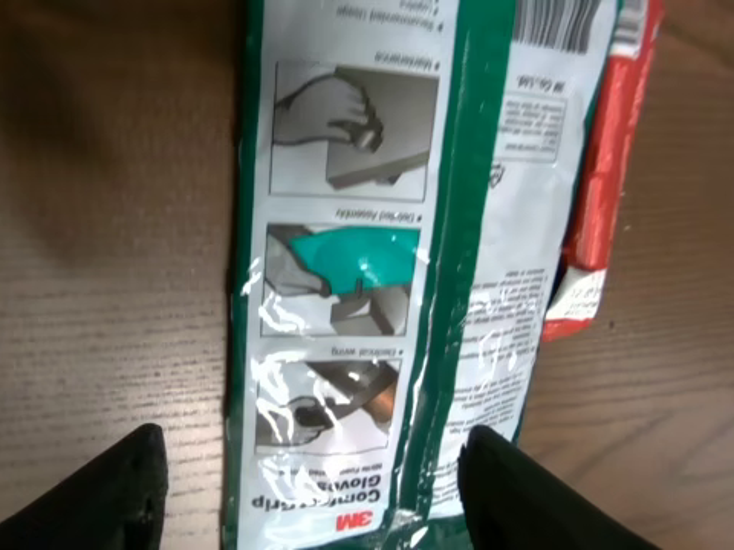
If someone slid the barcode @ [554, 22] farther out on the gripper's same side, would it move right or left as seen by the camera? Answer in JSON.
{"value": "right"}
If this image is rotated 90 degrees counterclockwise, would the barcode end up above or below the gripper? Answer in JSON.
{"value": "above"}
